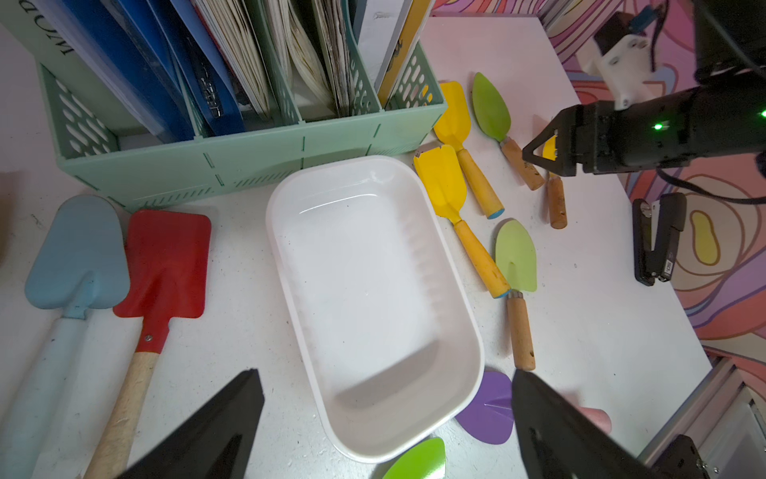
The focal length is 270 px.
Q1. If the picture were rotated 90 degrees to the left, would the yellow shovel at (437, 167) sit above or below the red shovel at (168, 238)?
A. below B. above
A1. B. above

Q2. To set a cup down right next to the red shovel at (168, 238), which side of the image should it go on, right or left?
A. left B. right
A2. A. left

